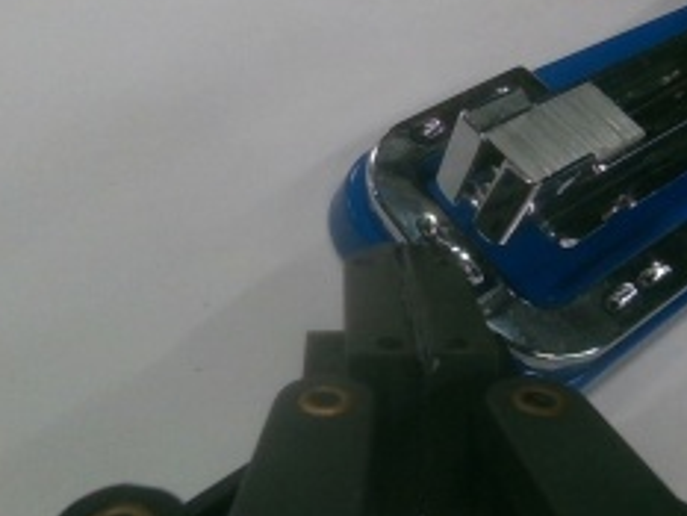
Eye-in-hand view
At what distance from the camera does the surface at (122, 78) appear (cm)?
Depth: 13.6 cm.
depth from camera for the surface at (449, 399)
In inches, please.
Around 2.9 in.
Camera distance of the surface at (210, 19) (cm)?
It's about 14.8 cm away.
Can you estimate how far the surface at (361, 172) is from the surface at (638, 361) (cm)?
It comes to 6.1 cm.
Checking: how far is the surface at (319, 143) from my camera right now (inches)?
Approximately 5.2 in.
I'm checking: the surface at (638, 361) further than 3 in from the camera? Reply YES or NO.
YES
